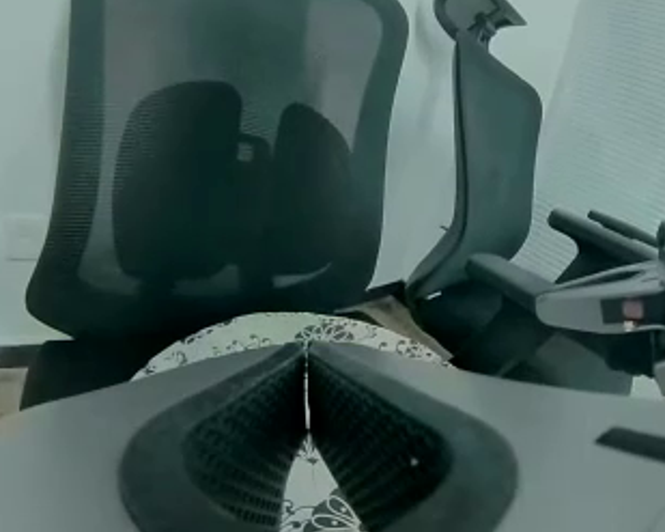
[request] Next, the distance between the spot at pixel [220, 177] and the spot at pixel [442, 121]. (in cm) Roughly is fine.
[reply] 89cm.
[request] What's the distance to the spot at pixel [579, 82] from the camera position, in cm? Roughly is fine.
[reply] 85cm.
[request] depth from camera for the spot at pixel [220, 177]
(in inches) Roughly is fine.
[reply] 14in.
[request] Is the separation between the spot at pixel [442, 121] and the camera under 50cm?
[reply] No.
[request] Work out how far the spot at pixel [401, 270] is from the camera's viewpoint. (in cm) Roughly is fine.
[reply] 132cm.
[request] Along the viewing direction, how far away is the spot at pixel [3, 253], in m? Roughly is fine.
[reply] 0.43m.
